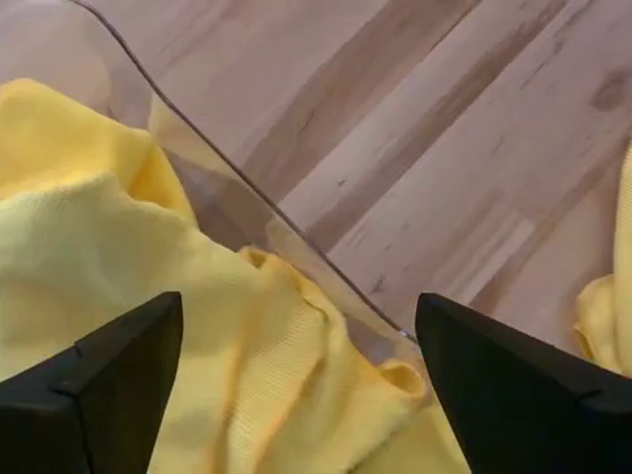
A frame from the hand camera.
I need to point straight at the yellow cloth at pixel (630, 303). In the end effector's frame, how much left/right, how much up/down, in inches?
To line the gripper up with the yellow cloth at pixel (630, 303) in its own frame, it should move 8.4 inches to the right and 2.7 inches down.
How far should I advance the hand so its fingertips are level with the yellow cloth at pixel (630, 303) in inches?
The yellow cloth at pixel (630, 303) lies ahead of the gripper tips, along the gripper axis, by 5.3 inches.
